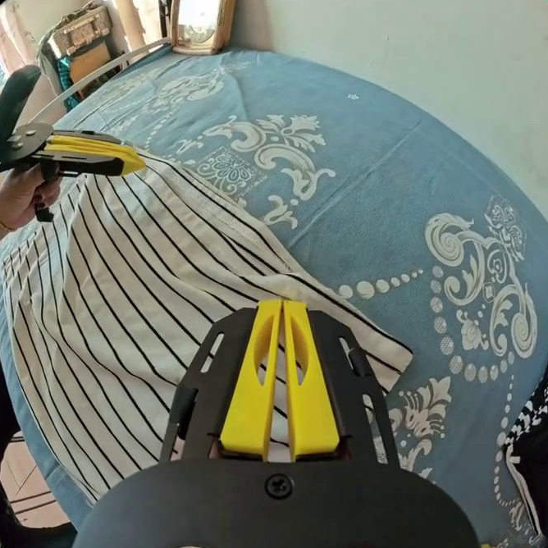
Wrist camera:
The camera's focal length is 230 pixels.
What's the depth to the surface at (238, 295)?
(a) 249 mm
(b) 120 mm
(a)
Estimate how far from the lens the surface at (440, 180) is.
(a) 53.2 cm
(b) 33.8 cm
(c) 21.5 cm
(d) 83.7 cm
(b)
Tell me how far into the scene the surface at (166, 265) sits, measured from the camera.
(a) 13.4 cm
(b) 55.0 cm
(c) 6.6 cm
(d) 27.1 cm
(d)
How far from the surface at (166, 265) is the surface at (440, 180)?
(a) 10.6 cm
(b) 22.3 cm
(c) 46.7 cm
(c)
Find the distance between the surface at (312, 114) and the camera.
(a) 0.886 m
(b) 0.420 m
(b)
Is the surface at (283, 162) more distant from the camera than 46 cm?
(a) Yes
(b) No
(b)
